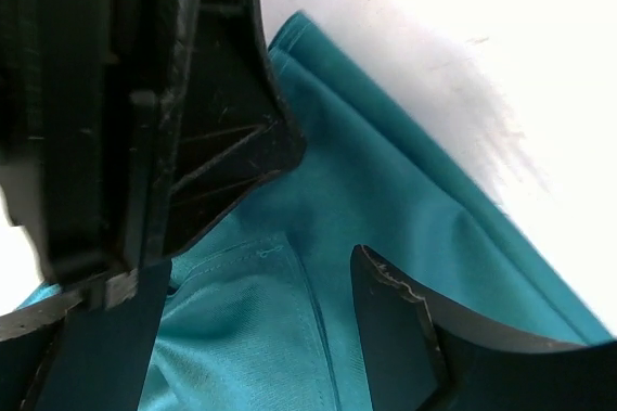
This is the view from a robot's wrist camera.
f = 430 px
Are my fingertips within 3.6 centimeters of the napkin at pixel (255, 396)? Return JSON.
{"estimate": false}
